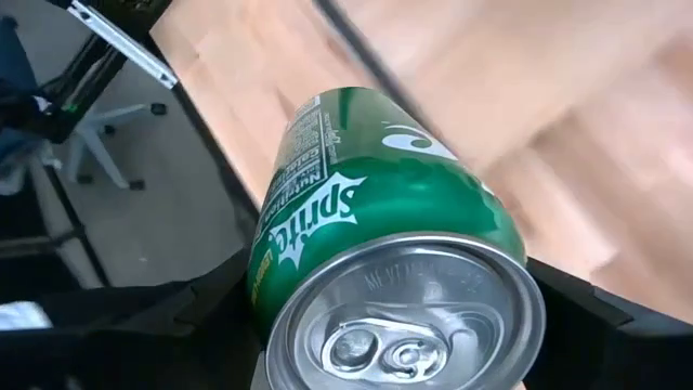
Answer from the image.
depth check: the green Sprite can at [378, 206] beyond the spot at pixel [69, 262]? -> no
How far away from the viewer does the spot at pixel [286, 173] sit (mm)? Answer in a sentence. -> Measured from the camera, the spot at pixel [286, 173] is 89 millimetres away.
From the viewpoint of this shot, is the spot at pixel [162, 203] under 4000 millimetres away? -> yes
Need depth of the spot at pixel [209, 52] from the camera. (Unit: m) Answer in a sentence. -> The spot at pixel [209, 52] appears at a camera distance of 0.524 metres.
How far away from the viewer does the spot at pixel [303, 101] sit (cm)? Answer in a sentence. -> From the lens, the spot at pixel [303, 101] is about 46.6 centimetres away.
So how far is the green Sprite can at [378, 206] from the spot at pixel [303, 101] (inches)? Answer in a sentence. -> The green Sprite can at [378, 206] and the spot at pixel [303, 101] sit about 16.8 inches from each other.
